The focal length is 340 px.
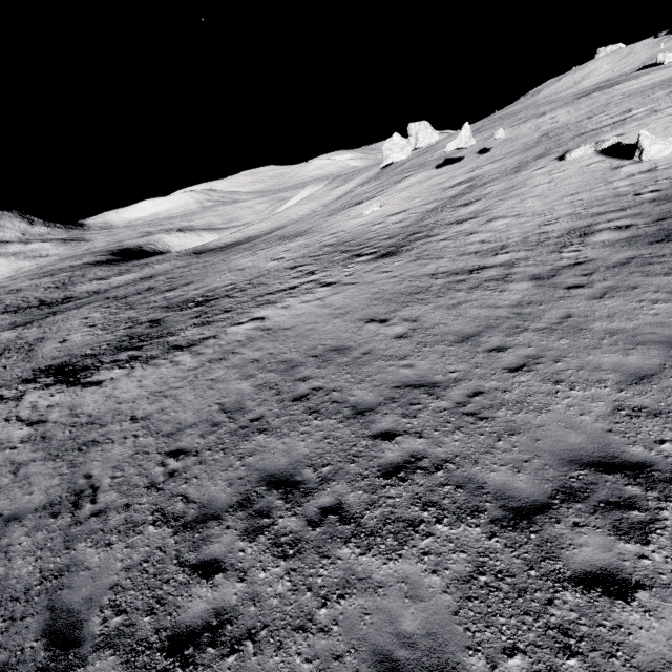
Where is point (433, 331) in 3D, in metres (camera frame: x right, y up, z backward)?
(3.23, 0.16, -11.16)

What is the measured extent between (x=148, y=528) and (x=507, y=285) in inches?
512

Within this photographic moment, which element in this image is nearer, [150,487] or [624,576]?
[624,576]

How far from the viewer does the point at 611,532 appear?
4508 millimetres

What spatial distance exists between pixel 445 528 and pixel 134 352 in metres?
18.9

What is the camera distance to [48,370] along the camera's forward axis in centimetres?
1992

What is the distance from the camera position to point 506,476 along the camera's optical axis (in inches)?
225

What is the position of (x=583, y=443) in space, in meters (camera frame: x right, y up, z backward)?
(4.29, -1.87, -5.84)

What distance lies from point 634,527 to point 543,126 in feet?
140

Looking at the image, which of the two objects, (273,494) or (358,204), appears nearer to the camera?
(273,494)

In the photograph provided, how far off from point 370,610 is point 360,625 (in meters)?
0.20

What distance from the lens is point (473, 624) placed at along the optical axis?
4086mm

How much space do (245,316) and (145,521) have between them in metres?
13.0

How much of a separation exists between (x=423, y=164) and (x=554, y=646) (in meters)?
52.3

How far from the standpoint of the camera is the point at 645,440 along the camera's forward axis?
555cm

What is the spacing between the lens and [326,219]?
41906 mm

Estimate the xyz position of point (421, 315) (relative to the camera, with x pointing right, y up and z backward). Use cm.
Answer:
(318, 76, -1250)

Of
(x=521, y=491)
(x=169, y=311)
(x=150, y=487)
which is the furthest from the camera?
(x=169, y=311)

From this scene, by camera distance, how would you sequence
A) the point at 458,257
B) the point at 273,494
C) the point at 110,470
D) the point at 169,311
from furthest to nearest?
1. the point at 169,311
2. the point at 458,257
3. the point at 110,470
4. the point at 273,494

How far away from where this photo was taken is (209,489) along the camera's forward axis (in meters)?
7.54

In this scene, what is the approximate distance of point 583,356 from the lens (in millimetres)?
7781

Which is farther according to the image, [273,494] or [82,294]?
[82,294]

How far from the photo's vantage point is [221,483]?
25.0 feet
